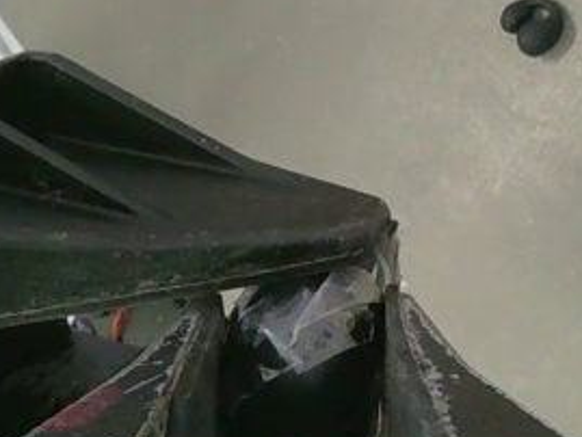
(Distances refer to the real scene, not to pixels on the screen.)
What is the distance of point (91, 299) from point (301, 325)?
3.1cm

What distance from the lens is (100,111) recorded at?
0.532 feet

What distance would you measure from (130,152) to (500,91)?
0.238m

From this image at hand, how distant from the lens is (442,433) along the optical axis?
0.088 m

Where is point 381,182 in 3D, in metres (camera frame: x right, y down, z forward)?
(0.044, -0.017, 0.407)

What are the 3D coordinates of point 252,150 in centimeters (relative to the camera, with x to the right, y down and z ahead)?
(-2.1, -3.8, 47.0)

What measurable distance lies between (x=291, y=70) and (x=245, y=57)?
0.038 meters

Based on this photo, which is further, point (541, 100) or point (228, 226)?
point (541, 100)

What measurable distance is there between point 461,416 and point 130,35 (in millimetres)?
497

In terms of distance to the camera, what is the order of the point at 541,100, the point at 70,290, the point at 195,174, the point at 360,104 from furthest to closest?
the point at 360,104, the point at 541,100, the point at 195,174, the point at 70,290

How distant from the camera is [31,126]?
6.59 inches

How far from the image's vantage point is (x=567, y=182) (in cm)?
34.0

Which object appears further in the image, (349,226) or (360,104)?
(360,104)

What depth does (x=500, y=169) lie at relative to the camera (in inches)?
14.24

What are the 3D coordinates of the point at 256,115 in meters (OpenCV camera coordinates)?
(-0.019, -0.057, 0.468)

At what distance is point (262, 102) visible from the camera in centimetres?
46.5

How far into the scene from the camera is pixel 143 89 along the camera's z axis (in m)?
0.541

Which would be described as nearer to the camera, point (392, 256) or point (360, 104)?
point (392, 256)

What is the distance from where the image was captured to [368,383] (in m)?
0.129

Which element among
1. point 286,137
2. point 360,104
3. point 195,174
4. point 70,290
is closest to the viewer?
point 70,290

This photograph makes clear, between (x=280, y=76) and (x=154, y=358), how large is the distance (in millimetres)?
357

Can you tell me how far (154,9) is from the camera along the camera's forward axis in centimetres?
53.3

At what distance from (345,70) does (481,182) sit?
9.8 centimetres
